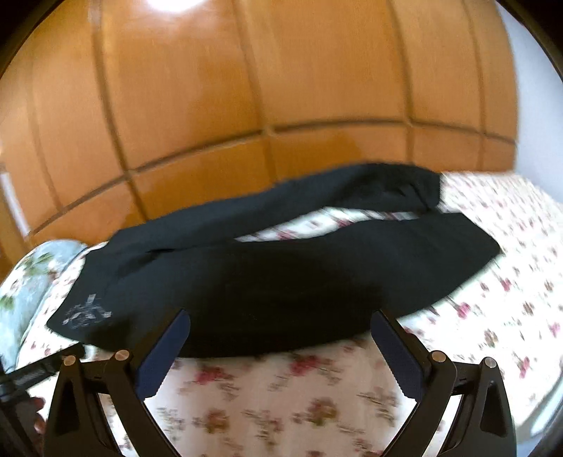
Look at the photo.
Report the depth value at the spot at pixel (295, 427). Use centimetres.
Around 14 centimetres.
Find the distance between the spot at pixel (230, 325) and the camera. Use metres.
Around 0.23 metres.
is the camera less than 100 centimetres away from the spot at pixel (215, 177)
Yes.
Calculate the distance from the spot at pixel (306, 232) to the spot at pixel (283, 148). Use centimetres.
Around 27 centimetres.
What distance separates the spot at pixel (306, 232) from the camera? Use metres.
Around 0.34 metres.
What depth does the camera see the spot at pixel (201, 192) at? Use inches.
Around 21 inches.
